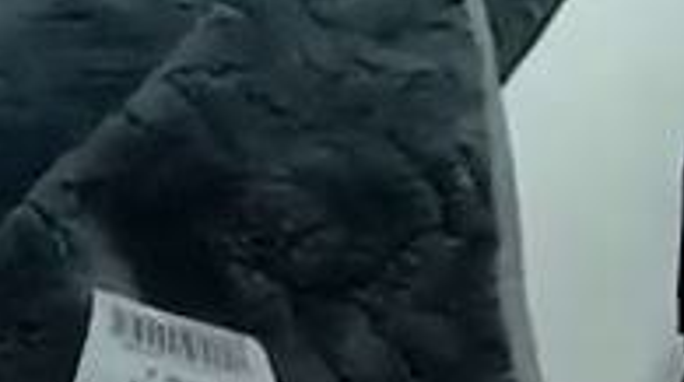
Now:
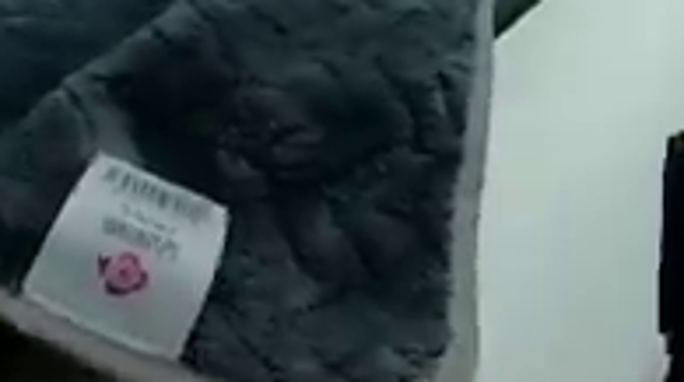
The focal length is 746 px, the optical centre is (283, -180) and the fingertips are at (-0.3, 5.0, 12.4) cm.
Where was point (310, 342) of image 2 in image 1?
out of view
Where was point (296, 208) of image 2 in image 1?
[323, 319]
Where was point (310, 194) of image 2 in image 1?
[336, 300]
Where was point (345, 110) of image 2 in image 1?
[360, 195]
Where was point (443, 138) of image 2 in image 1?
[473, 215]
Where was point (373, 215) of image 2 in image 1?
[415, 317]
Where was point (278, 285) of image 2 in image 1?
out of view
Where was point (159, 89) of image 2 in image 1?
[146, 192]
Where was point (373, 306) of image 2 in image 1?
out of view
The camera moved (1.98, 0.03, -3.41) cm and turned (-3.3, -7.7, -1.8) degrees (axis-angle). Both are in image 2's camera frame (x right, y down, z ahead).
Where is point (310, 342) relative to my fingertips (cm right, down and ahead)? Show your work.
Match in image 1: out of view, so can't triangulate
Depth by eye: about 12.6 cm
Right of the camera: about 0.5 cm
Down from the camera: about 10.7 cm
Offset = (right, down, depth) - fingertips = (0.5, 10.7, 12.6) - (-0.3, 5.0, 12.4) = (0.8, 5.7, 0.2) cm
Between the fingers? no
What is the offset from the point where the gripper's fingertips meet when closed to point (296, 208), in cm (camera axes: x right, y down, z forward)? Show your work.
Match in image 1: (323, 319)
Lens distortion: large, but it has little effect on this depth
Corrected for the turn = (323, 319) rotated by (3.3, 7.7, 1.8) degrees = (407, 268)
Disparity in x = 407 - 296 = 111 px
Pixels from centre = 407 - 283 = 124 px
Depth = (focal length * move right - pixels from centre * move ahead) / disparity = (746 * 1.98 - 124 * (-3.41)) / 111 = (1477.08 - (-422.84)) / 111 = 1899.92 / 111 = 17.1 cm
Right of the camera: about 0.3 cm
Down from the camera: about 9.9 cm
Offset = (right, down, depth) - fingertips = (0.3, 9.9, 17.1) - (-0.3, 5.0, 12.4) = (0.6, 4.9, 4.7) cm
Between the fingers? no
